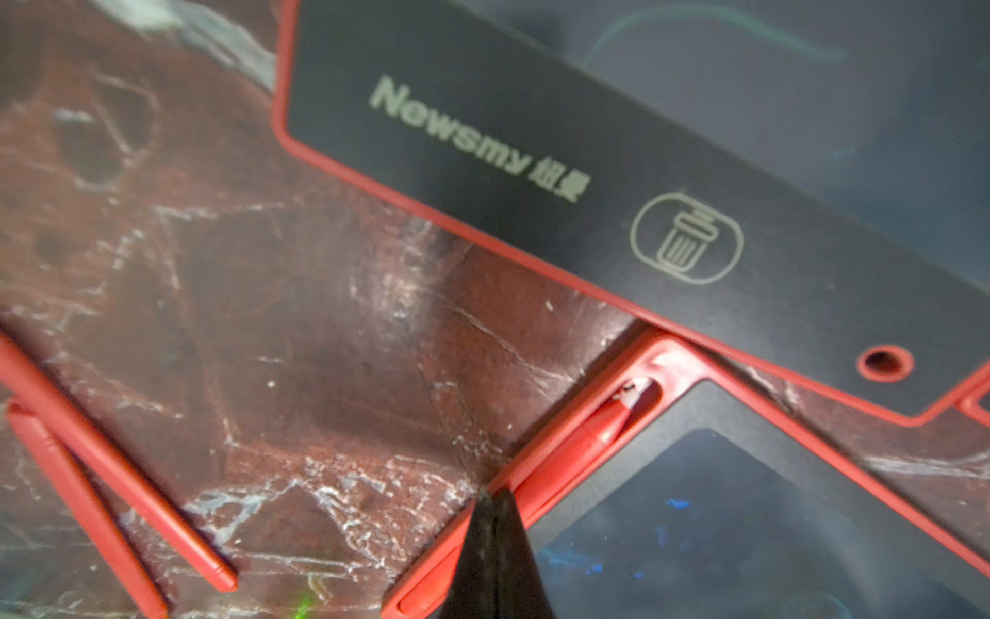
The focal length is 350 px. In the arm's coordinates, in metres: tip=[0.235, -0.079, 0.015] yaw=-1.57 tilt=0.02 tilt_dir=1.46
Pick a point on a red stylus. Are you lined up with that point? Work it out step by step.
Red stylus: at (108, 469)
Spot straight below the gripper: (494, 487)
Offset right in the picture ~ -0.112 m
Offset up in the picture ~ 0.004 m
Picture right, in the arm's axes = (cos(yaw), sin(yaw)) = (cos(-1.57), sin(-1.57)) = (0.001, -1.000)
Picture up, in the arm's axes = (-sin(yaw), cos(yaw)) = (1.000, 0.001)
Move = offset right * picture right + offset up * picture up = -0.112 * (0.001, -1.000) + 0.004 * (1.000, 0.001) = (0.004, 0.112) m
Target = tip + move = (0.235, -0.079) + (0.004, 0.112) = (0.239, 0.033) m
Distance to move = sqrt(0.004**2 + 0.112**2) = 0.112 m
Lined up (within 0.02 m)? 0.112 >= 0.02, so no
